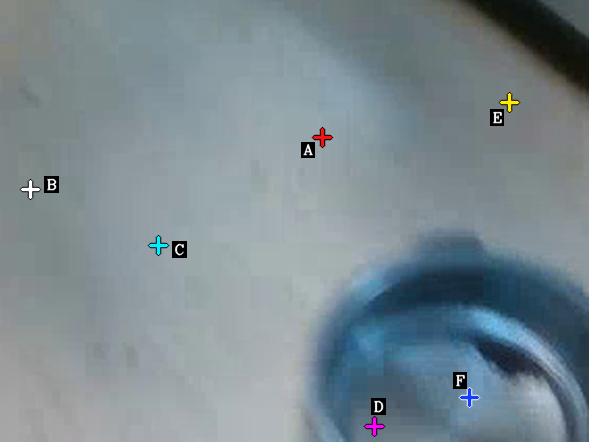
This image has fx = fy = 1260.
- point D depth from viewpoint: 261 mm
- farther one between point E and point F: point E
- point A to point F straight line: 75 mm
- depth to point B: 292 mm
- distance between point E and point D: 95 mm
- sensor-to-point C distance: 285 mm
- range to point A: 304 mm
